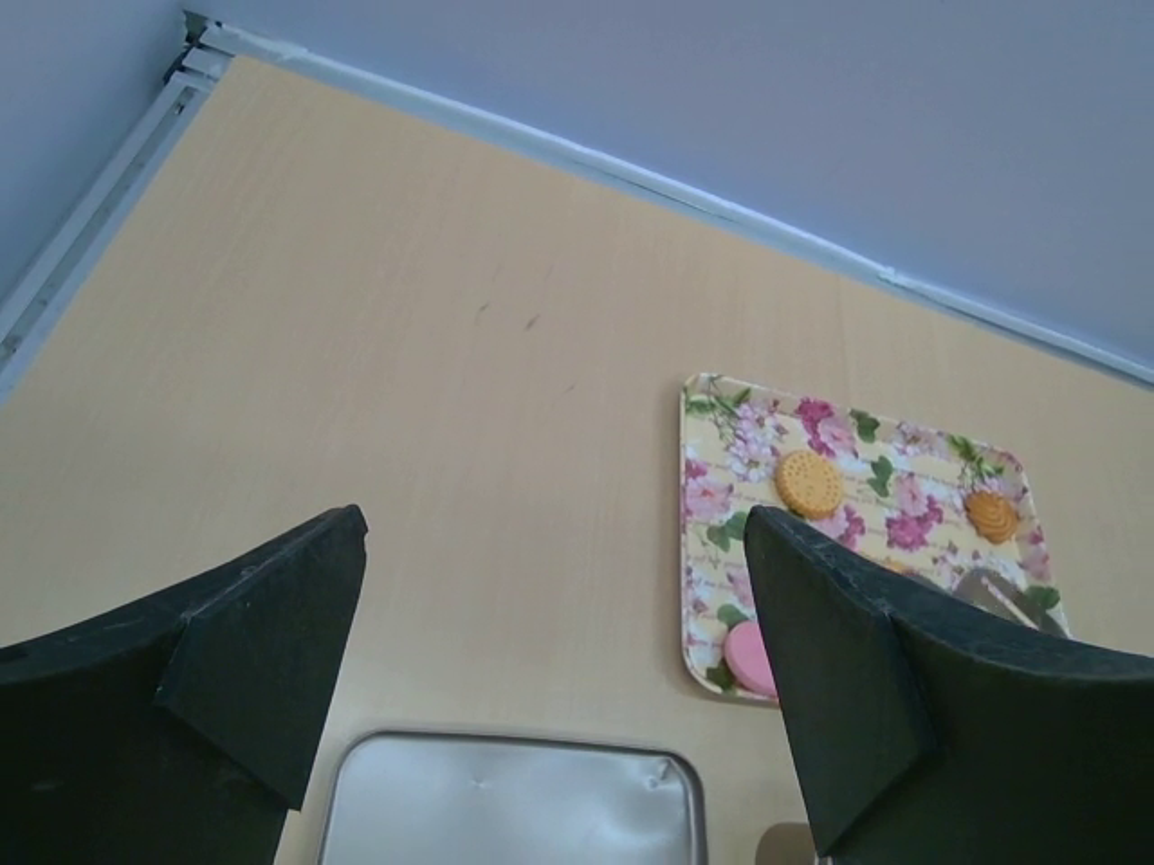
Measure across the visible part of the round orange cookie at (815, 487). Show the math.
Actual size ~ 5.0 cm
Opposite edges: (777, 469), (842, 501)
Size in the image = sqrt((842 - 777)**2 + (501 - 469)**2) = 72 px
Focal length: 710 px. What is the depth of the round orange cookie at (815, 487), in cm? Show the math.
Distance = focal length * actual size / size in the image = 710 * 5.0 / 72 = 49.3 cm
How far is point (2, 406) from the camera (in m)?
0.347
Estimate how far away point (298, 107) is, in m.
0.500
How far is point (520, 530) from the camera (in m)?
0.406
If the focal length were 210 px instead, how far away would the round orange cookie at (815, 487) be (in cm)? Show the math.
Distance = focal length * actual size / size in the image = 210 * 5.0 / 72 = 14.6 cm
